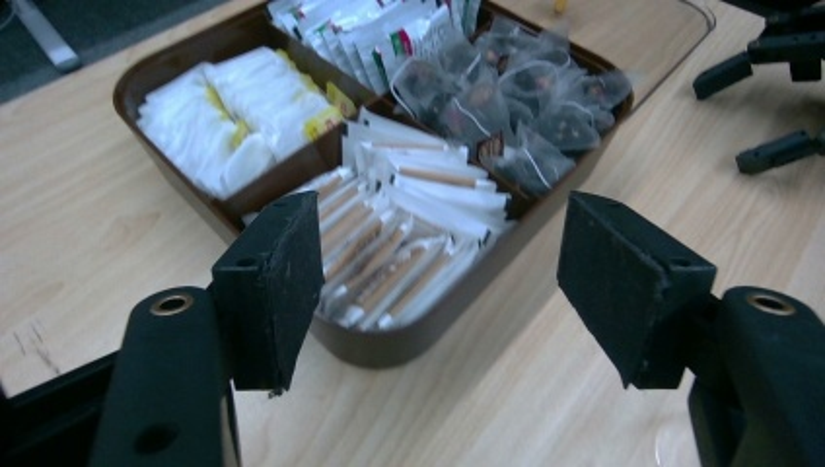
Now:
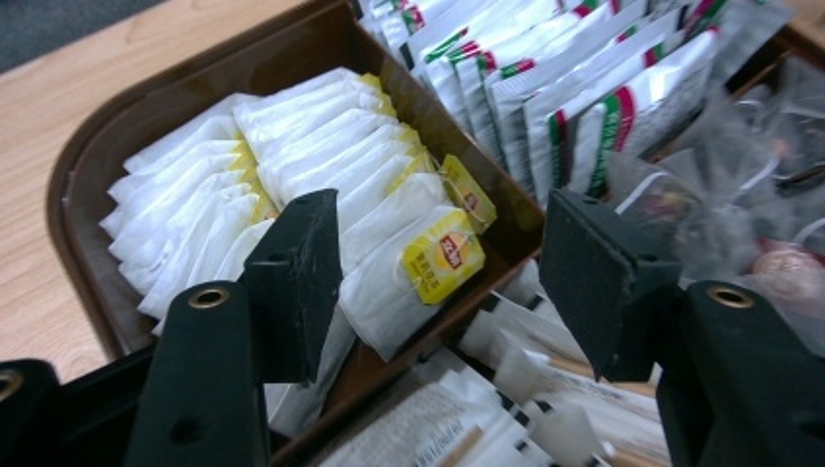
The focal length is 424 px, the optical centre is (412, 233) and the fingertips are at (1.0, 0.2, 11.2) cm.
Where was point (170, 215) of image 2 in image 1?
[173, 119]
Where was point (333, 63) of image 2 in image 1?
[258, 44]
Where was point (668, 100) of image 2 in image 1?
[431, 37]
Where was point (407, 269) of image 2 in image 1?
[307, 134]
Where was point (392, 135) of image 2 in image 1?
[295, 77]
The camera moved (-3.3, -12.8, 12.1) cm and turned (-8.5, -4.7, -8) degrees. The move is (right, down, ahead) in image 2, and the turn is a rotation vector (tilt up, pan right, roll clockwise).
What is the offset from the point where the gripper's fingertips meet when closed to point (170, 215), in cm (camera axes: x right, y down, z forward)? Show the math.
Same point in image 1: (173, 119)
Lens distortion: small
With the camera's turn undone = (173, 119) rotated by (8.5, 4.7, 8) degrees = (227, 24)
Disparity in y = 24 - 215 = -191 px
Pixels from centre = 24 - 233 = -209 px
Depth = (focal length * move down - pixels from centre * move ahead) / disparity = (424 * (-12.8) - (-209) * 12.1) / (-191) = (-5427.2 - (-2528.9)) / (-191) = -2898.3 / (-191) = 15.2 cm
Right of the camera = (x - centre x) * depth / focal length = (170 - 412) * 15.2 / 424 = -8.7 cm
Down from the camera = (y - centre y) * depth / focal length = (215 - 233) * 15.2 / 424 = -0.6 cm
From the fingertips = (right, down, depth) - fingertips = (-8.7, -0.6, 15.2) - (1.0, 0.2, 11.2) = (-9.7, -0.8, 4.0) cm
Between the fingers? no
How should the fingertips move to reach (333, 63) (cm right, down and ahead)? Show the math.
Same point in image 1: (258, 44)
Lens distortion: small
With the camera's turn undone = (258, 44) rotated by (8.5, 4.7, 8) degrees = (319, -50)
Disparity in y = -50 - 63 = -113 px
Pixels from centre = -50 - 233 = -283 px
Depth = (focal length * move down - pixels from centre * move ahead) / disparity = (424 * (-12.8) - (-283) * 12.1) / (-113) = (-5427.2 - (-3424.3)) / (-113) = -2002.9 / (-113) = 17.7 cm
Right of the camera = (x - centre x) * depth / focal length = (333 - 412) * 17.7 / 424 = -3.3 cm
Down from the camera = (y - centre y) * depth / focal length = (63 - 233) * 17.7 / 424 = -7.1 cm
From the fingertips = (right, down, depth) - fingertips = (-3.3, -7.1, 17.7) - (1.0, 0.2, 11.2) = (-4.3, -7.3, 6.5) cm
Between the fingers? no
